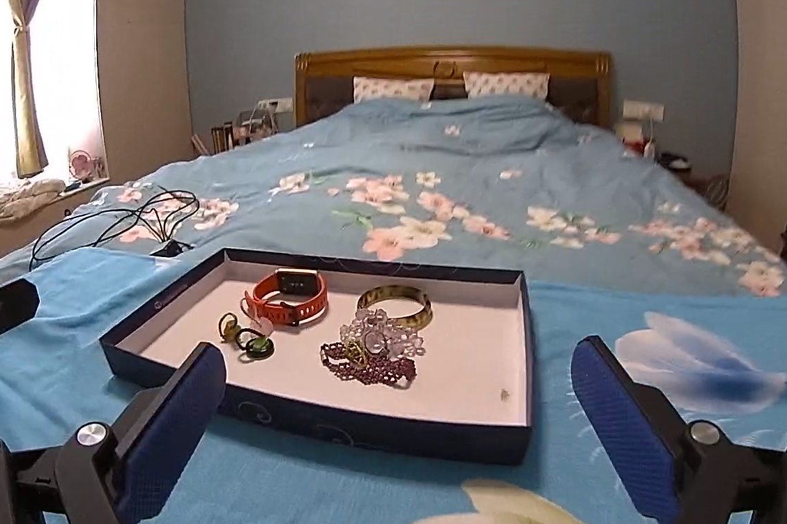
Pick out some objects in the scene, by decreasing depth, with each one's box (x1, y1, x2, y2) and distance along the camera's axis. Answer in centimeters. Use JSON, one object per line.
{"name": "white patterned pillow", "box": [353, 77, 434, 103], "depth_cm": 224.9}
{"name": "white patterned pillow", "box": [464, 72, 549, 101], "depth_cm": 209.0}
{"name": "black cable", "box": [28, 190, 199, 270], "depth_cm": 93.8}
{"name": "orange smartwatch", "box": [240, 269, 328, 327], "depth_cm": 34.2}
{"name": "green bangle bracelet", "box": [357, 284, 433, 332], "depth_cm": 33.6}
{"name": "dark red beaded bracelet", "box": [321, 342, 417, 387], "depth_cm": 29.2}
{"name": "shallow rectangular box", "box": [100, 249, 534, 464], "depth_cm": 25.9}

